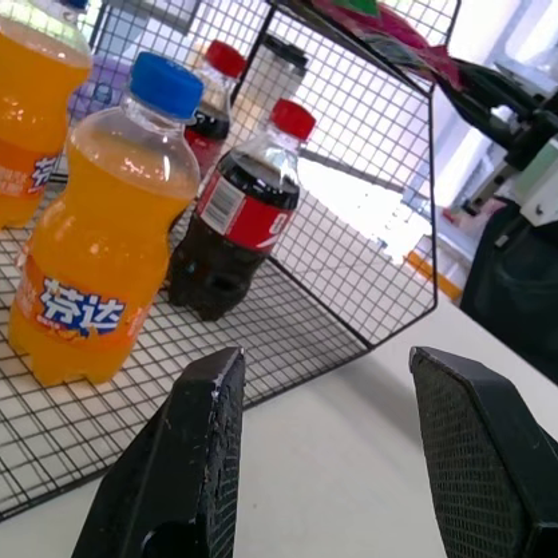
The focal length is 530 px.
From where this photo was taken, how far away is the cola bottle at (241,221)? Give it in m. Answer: 0.332 m.
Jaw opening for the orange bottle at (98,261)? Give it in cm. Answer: 5.3 cm.
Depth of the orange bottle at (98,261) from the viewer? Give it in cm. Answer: 22.4 cm.
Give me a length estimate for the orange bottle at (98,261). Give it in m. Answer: 0.158 m.
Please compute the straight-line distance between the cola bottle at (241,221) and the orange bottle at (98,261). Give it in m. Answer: 0.126 m.
